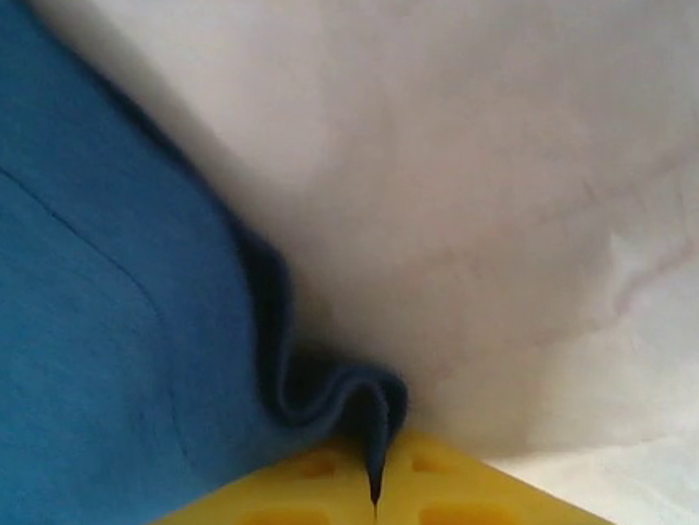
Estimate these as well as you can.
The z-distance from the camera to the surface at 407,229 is 7 centimetres.
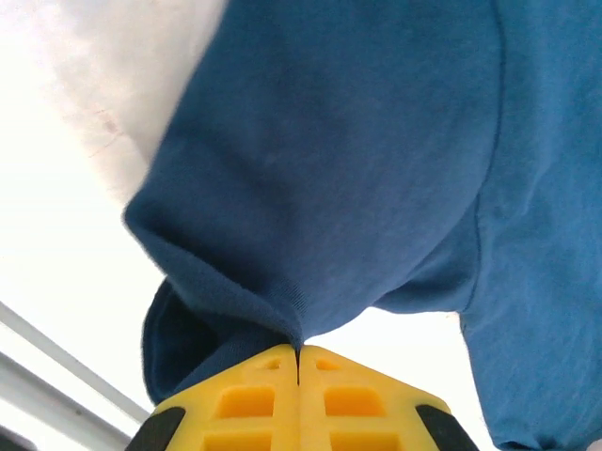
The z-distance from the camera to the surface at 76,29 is 10 centimetres.
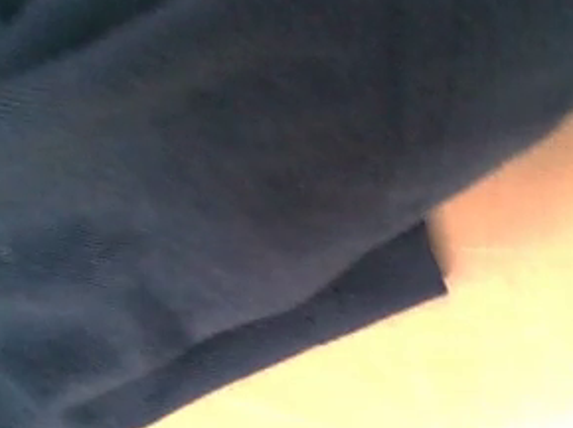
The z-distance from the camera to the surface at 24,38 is 14 centimetres.
